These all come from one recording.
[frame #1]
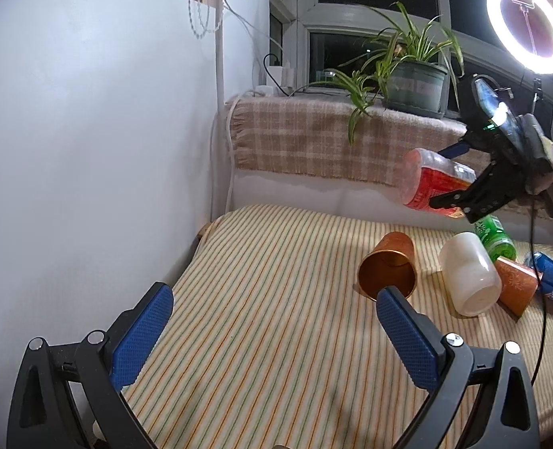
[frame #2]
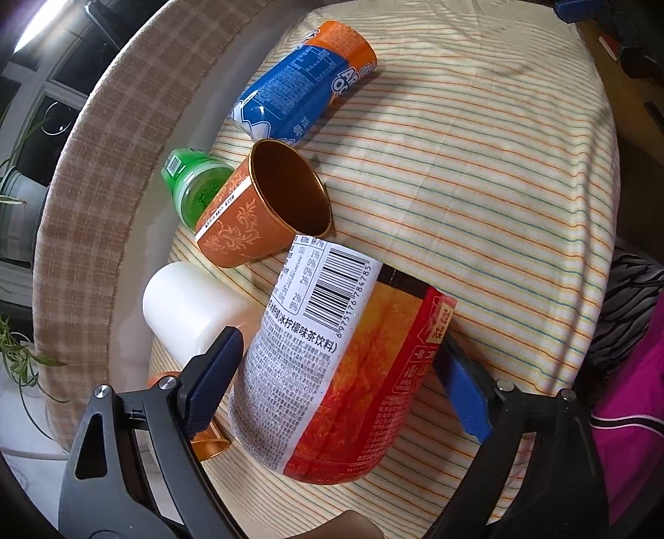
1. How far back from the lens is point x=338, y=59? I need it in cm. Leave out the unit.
14.9
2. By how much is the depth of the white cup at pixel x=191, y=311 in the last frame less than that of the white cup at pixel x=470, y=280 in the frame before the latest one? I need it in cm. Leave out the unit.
7.3
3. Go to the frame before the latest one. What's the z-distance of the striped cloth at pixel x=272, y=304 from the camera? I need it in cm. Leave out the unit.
26.8
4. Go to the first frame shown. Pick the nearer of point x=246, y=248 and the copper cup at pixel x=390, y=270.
copper cup at pixel x=390, y=270
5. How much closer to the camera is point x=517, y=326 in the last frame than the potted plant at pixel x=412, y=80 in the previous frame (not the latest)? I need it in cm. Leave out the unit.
26.2
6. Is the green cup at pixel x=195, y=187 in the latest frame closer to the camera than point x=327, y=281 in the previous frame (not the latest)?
yes
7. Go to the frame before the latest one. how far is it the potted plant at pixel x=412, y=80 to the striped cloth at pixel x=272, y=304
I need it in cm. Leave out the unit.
47.3
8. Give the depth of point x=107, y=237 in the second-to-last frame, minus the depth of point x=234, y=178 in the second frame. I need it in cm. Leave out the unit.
9.2
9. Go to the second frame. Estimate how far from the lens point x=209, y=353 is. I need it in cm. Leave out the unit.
8.4
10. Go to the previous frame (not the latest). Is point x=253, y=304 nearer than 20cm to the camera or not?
no
